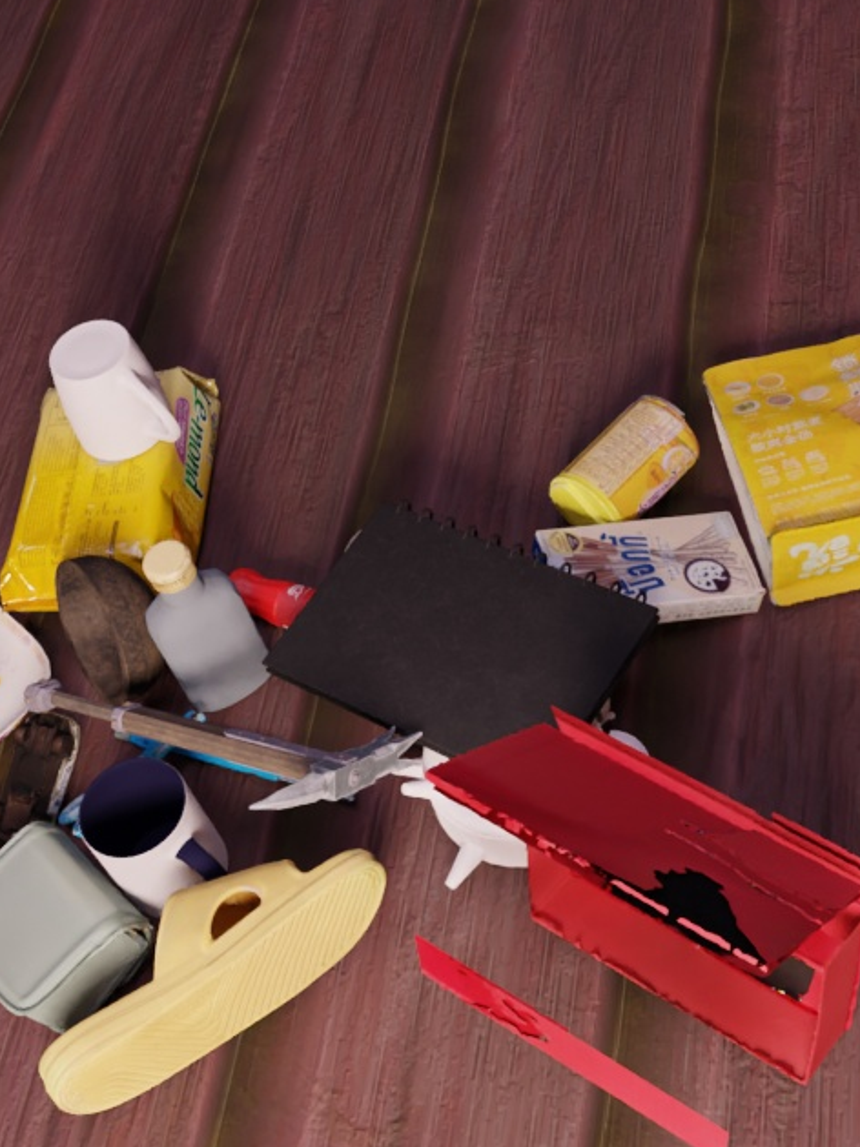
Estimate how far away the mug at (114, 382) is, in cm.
134.6
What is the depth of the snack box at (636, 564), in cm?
120.9
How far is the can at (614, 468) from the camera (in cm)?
126.8
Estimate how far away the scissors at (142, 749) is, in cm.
122.7
